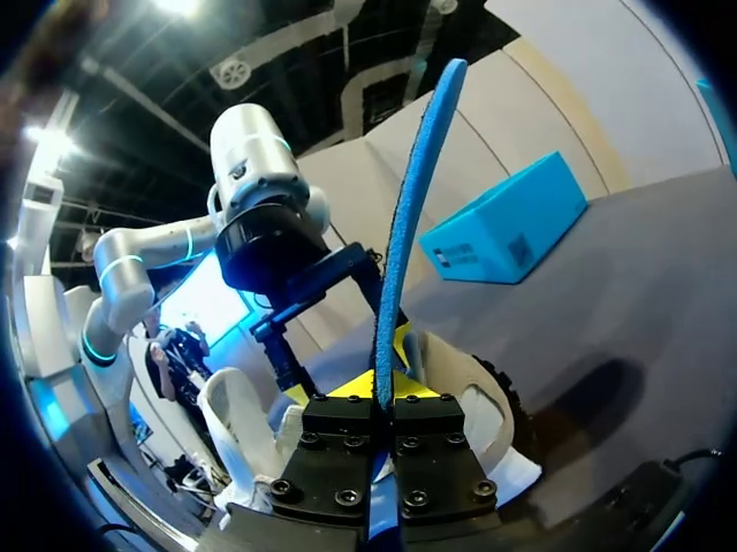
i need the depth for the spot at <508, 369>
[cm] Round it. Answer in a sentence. Looking through the camera, the spot at <508, 369> is about 21 centimetres away.
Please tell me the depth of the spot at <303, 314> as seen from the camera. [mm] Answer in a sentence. The spot at <303, 314> has a depth from the camera of 1958 millimetres.
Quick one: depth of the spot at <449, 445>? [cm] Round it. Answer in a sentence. The camera is separated from the spot at <449, 445> by 6 centimetres.
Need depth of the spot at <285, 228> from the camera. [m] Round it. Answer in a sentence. The camera is separated from the spot at <285, 228> by 0.14 metres.
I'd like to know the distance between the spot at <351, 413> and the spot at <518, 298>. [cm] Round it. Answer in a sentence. The direct distance between the spot at <351, 413> and the spot at <518, 298> works out to 32 centimetres.
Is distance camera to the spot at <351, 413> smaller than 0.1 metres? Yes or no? yes
